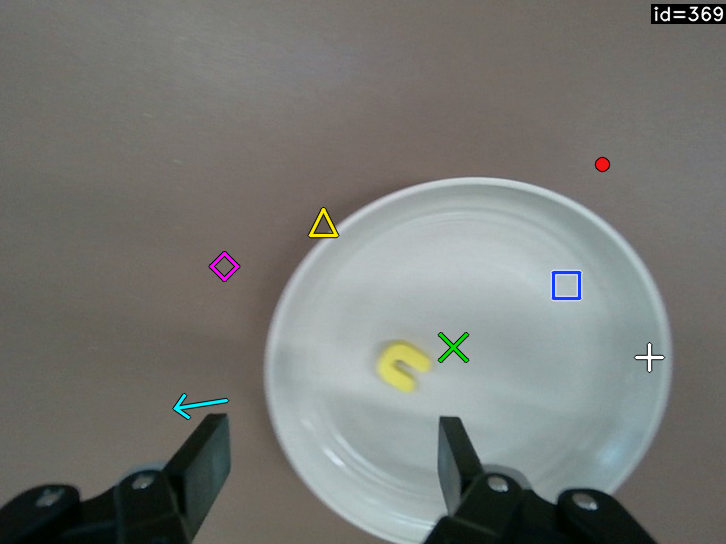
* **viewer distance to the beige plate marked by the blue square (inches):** 9
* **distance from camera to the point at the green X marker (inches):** 9
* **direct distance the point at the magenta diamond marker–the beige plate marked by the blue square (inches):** 7
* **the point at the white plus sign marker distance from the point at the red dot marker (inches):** 4
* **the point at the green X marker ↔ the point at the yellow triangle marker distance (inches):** 4
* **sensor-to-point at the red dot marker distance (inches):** 9
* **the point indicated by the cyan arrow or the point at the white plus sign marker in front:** point at the white plus sign marker
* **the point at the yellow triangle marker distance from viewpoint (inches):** 9
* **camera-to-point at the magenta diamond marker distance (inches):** 9
